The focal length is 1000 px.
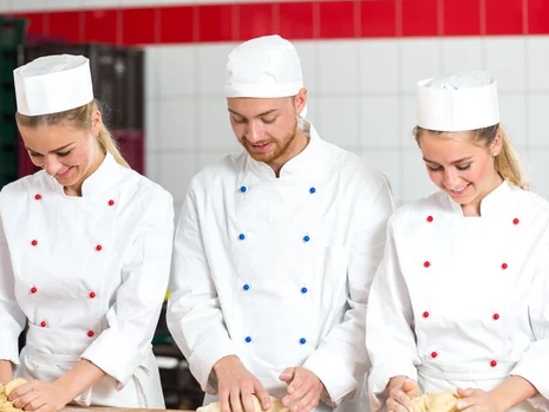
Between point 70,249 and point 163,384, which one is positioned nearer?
point 70,249

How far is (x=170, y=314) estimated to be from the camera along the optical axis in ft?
7.83

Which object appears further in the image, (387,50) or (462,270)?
(387,50)

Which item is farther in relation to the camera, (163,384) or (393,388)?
(163,384)

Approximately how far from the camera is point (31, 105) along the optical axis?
219cm

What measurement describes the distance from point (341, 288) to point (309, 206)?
211mm

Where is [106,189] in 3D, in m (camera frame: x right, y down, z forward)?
(-0.39, -0.04, 2.33)

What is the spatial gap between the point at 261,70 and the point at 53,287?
0.69 metres

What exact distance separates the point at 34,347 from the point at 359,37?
309 cm

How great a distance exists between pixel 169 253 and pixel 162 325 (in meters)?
2.03

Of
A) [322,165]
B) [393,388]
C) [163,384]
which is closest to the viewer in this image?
[393,388]

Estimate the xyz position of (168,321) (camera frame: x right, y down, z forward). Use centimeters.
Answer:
(-26, 28, 241)

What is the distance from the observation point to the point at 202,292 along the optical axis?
2386 millimetres

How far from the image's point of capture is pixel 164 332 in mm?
4327

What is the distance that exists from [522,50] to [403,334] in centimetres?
305

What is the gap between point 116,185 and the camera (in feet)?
7.66

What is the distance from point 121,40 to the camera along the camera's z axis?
521cm

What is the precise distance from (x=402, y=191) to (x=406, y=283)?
2834mm

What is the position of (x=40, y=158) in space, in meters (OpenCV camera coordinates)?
(-0.52, -0.11, 2.22)

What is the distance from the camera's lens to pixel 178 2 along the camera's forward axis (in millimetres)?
5151

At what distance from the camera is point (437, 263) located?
7.08 feet

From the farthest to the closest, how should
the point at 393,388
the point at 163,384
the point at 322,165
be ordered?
the point at 163,384 > the point at 322,165 > the point at 393,388

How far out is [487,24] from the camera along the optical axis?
491 cm
